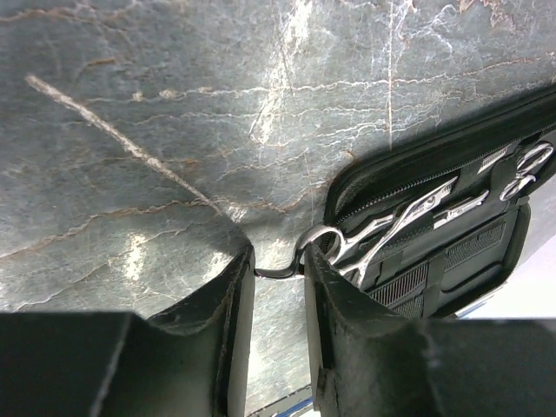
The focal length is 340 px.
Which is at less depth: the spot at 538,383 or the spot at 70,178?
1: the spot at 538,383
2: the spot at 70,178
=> 1: the spot at 538,383
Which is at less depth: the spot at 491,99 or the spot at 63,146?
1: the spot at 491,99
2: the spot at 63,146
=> 2: the spot at 63,146
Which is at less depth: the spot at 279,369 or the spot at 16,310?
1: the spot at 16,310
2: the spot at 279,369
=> 1: the spot at 16,310
